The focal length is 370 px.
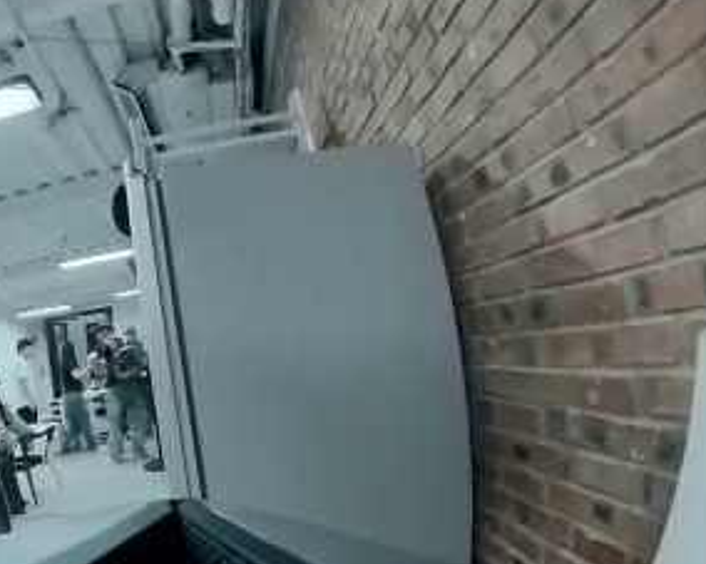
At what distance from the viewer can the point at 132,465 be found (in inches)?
123.09

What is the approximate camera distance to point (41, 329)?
9.126ft

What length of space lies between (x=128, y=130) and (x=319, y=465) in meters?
2.834

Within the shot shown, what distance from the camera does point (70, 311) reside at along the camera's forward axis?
2939 millimetres

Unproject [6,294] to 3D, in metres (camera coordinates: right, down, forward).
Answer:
(-3.368, 0.051, 2.644)

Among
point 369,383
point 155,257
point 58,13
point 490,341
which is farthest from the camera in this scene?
point 58,13

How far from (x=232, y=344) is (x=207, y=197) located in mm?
256

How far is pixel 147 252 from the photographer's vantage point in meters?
0.547

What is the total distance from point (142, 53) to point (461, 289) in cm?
214.4

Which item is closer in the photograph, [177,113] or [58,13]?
[58,13]

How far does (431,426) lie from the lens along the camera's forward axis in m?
0.691

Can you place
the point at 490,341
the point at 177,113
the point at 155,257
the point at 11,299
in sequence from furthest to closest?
1. the point at 11,299
2. the point at 177,113
3. the point at 490,341
4. the point at 155,257

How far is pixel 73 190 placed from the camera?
269.2 cm

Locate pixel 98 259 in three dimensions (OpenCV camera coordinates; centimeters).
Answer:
(-230.2, -26.1, 292.5)

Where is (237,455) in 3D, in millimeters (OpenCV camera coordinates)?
(-170, 284, 553)

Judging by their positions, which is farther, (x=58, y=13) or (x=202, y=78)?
(x=202, y=78)

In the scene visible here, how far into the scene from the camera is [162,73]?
65.04 inches

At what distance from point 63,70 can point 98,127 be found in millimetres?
675

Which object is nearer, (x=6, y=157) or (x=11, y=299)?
(x=6, y=157)

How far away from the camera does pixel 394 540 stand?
0.634 m

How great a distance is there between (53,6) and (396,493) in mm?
2056

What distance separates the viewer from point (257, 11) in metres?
1.661

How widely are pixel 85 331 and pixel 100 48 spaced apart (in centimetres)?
263.8
